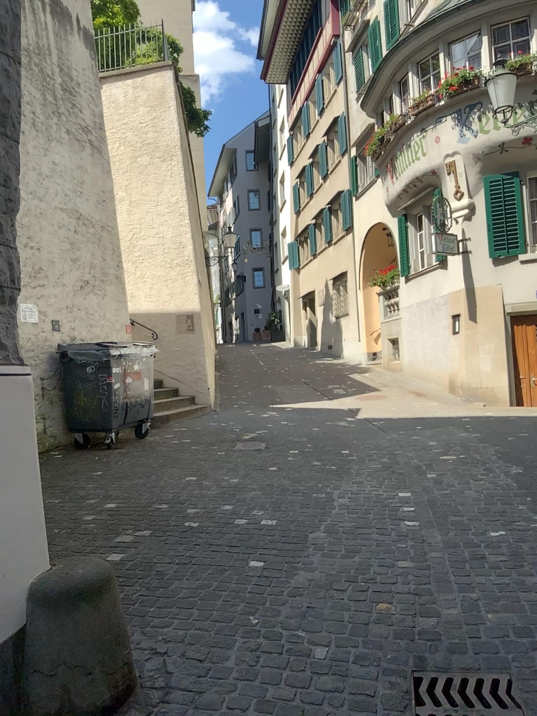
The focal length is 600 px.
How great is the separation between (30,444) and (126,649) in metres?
0.82

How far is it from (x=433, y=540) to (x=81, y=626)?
235 centimetres

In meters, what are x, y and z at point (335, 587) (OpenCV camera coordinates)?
(0.34, 1.19, 3.07)

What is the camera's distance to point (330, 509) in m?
4.48

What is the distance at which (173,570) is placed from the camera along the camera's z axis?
3336 millimetres

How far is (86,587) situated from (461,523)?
107 inches

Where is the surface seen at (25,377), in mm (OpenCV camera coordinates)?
(-880, 78, 2146)

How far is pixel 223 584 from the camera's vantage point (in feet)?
10.3

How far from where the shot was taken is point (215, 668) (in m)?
2.34

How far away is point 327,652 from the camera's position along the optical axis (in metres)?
2.45

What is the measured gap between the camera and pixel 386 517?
166 inches

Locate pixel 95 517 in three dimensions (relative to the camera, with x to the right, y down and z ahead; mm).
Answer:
(-1271, 1177, 4344)

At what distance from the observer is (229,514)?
439 centimetres

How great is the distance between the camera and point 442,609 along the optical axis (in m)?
2.79

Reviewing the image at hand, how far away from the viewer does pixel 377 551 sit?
3.56 meters
